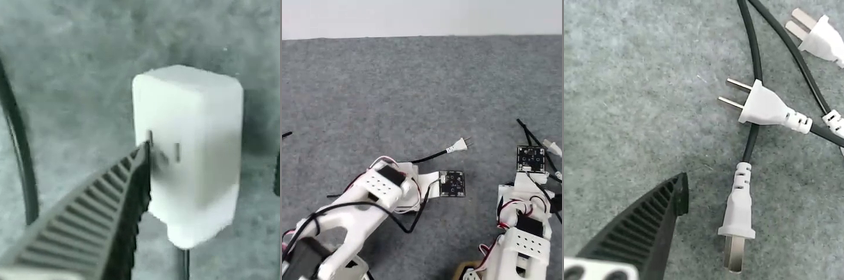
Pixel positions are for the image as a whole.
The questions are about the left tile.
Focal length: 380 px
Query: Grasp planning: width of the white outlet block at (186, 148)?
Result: It's about 2.8 cm across.
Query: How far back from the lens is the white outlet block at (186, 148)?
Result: I'd estimate 10.6 cm.
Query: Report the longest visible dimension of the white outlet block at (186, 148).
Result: close to 5.6 cm
